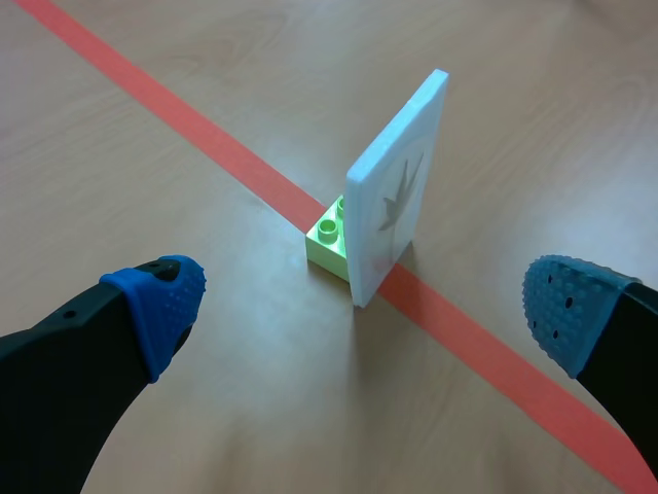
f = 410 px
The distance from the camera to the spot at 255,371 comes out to 16cm.
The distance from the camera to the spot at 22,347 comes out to 6cm.
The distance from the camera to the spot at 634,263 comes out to 20cm.
